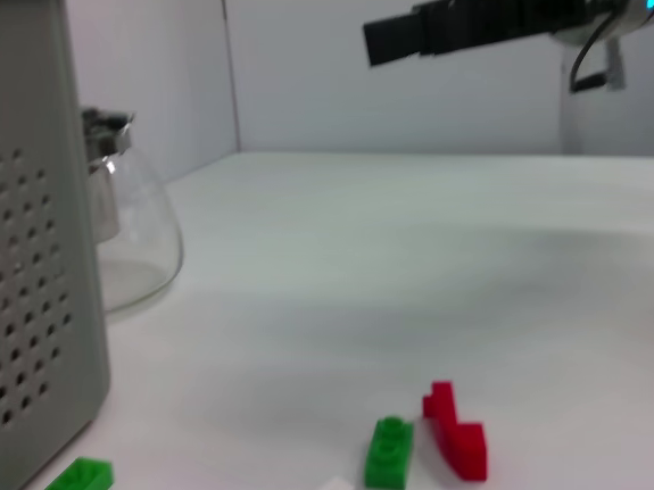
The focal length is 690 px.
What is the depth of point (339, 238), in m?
0.551
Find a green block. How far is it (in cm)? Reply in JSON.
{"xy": [391, 446], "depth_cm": 27.6}
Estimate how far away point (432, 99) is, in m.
0.813
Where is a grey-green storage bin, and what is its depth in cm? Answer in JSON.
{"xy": [38, 378], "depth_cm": 27.4}
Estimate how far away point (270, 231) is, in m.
0.579
